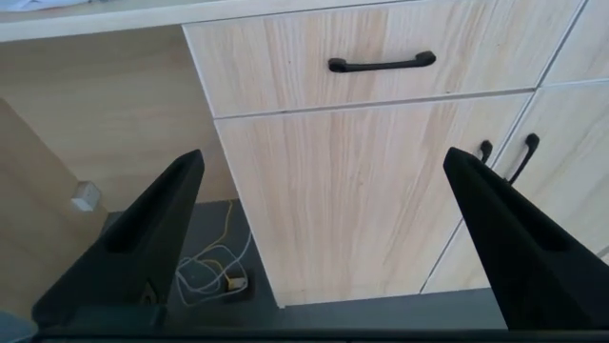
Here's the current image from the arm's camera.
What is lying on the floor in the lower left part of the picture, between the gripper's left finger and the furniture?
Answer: It is a tangle of white and yellow cables.
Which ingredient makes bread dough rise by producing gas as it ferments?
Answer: Yeast
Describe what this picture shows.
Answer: A gripper with two black fingers faces light wood-grain cabinets with black handles, next to an open space with cables on the dark floor.
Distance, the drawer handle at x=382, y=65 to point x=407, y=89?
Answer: Around 0.069 m
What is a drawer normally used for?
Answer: It is normally used for storing things and keeping them out of the way.
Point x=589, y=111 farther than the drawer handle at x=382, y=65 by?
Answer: Around 0.137 m
